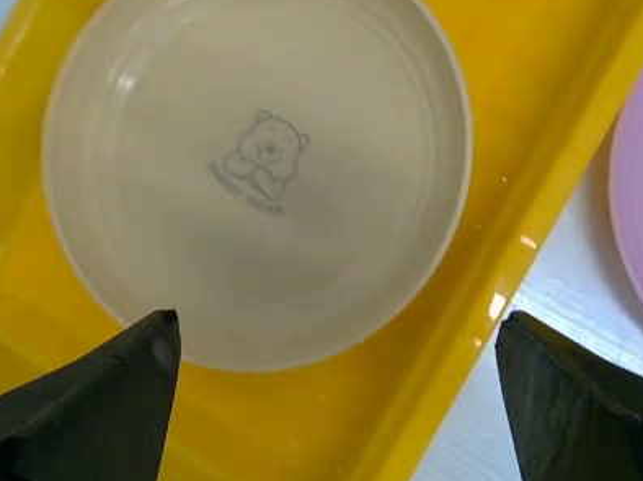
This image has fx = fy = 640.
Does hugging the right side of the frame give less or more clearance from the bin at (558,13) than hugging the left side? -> less
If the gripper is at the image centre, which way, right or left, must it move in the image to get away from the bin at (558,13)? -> left
